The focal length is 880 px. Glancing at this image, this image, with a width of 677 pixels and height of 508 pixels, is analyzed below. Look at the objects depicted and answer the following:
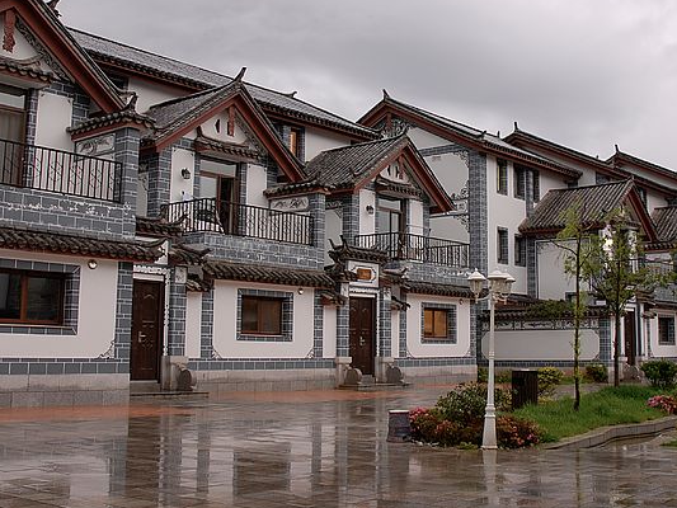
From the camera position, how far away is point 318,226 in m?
28.1

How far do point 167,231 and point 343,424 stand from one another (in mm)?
9327

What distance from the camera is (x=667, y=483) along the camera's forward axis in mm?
9025

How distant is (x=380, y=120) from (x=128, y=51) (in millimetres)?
13323

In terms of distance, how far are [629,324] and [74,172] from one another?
24.6m

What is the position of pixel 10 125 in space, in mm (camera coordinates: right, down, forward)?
(-7501, -2970, 20835)

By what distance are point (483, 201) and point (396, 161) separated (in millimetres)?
7132

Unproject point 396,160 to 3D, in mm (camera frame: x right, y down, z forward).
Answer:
(2072, -3301, 30995)

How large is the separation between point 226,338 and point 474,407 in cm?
1333

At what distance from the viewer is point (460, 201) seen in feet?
122

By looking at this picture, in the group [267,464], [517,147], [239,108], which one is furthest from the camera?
[517,147]

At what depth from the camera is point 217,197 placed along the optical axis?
26.9m

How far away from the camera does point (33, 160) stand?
2086 cm

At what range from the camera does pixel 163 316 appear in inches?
936

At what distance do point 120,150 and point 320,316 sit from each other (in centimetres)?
913

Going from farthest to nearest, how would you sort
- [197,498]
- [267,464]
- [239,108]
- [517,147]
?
[517,147] → [239,108] → [267,464] → [197,498]

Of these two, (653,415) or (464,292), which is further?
(464,292)

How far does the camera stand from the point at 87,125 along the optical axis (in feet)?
69.9

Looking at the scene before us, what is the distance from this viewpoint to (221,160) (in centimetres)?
2662

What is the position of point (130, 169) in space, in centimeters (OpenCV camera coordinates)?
(-496, -203, 2148)

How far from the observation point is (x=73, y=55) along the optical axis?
21004mm

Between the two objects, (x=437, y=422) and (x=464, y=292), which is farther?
(x=464, y=292)

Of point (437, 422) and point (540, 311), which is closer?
point (437, 422)
